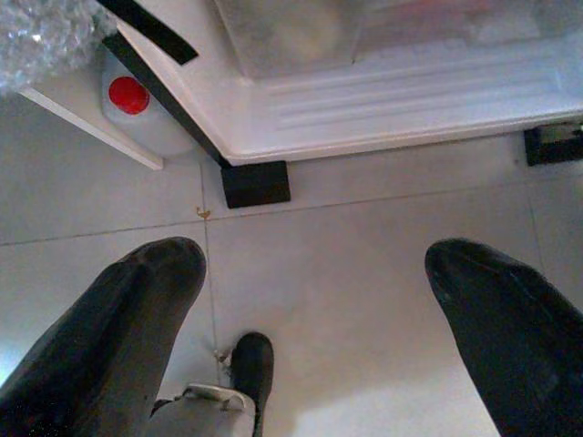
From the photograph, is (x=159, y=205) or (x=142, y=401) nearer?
(x=142, y=401)

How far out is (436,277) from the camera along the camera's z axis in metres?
0.10

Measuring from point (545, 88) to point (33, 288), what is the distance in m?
0.91

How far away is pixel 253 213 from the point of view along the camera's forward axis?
0.64 metres

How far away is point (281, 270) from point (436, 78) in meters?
0.39

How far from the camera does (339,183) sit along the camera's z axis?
25.00 inches

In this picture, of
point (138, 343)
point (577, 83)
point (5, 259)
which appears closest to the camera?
point (138, 343)

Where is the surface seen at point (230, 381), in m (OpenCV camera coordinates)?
(-0.099, 0.265, 0.577)

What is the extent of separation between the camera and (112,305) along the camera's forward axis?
0.07 meters

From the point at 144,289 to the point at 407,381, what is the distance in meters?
0.62

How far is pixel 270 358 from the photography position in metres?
0.59

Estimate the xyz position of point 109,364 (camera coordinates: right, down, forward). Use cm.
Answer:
(-3.0, 2.5, 6.0)

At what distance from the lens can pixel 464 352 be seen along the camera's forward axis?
86mm

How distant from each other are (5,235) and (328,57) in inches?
25.95

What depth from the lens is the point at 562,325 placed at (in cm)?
6.2

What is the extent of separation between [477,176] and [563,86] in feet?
0.56

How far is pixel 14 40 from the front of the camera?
163 millimetres

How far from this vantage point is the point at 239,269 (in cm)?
63.3

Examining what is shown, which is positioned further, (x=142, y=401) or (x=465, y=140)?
(x=465, y=140)

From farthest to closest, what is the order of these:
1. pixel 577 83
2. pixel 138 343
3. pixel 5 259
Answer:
pixel 5 259 → pixel 577 83 → pixel 138 343

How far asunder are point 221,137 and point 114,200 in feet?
0.96

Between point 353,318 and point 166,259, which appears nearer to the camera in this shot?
point 166,259

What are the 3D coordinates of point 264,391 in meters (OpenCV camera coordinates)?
(-0.042, 0.270, 0.551)
